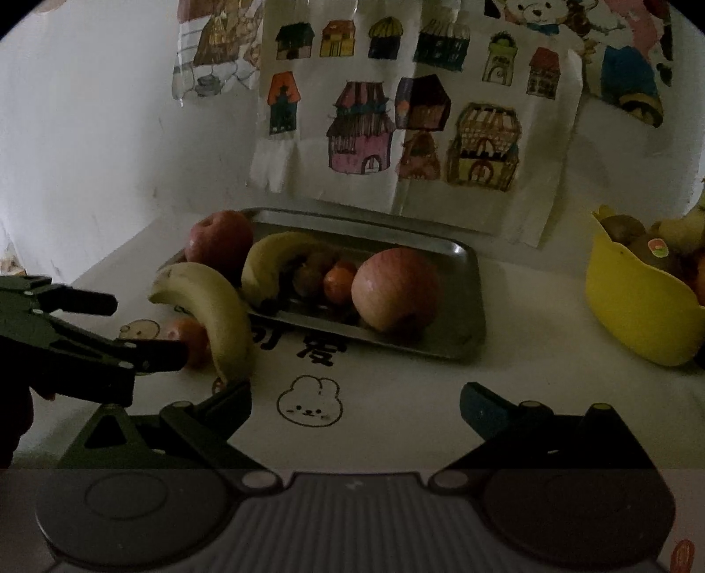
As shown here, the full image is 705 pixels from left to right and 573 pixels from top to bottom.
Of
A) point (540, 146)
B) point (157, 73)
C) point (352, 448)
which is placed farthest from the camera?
point (157, 73)

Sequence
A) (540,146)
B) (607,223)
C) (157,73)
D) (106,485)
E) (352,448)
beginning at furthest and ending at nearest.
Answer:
1. (157,73)
2. (540,146)
3. (607,223)
4. (352,448)
5. (106,485)

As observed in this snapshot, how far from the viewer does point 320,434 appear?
179mm

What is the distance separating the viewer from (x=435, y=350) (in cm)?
22.7

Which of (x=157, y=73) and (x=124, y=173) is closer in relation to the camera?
(x=157, y=73)

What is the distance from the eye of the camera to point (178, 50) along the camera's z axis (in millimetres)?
302

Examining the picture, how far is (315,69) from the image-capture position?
11.97 inches

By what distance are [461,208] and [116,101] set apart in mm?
573

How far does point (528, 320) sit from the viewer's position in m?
0.28

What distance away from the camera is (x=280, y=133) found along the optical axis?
1.174ft

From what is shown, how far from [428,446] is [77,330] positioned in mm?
202

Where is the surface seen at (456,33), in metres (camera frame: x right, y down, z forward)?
(0.108, -0.291, 0.248)

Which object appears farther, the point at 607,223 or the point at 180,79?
the point at 180,79

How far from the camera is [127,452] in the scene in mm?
55

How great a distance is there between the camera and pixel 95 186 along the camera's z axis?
45.8 centimetres

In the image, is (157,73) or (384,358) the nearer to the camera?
(384,358)

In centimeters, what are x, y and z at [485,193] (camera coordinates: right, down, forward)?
(14.9, -12.8, 34.1)

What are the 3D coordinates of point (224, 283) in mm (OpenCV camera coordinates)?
(-96, -15, 224)

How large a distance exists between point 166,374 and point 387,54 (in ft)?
1.22

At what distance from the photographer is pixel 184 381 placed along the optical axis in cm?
19.9

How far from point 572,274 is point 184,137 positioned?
572mm

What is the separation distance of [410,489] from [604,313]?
0.32 meters

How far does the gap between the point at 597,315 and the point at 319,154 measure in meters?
0.36
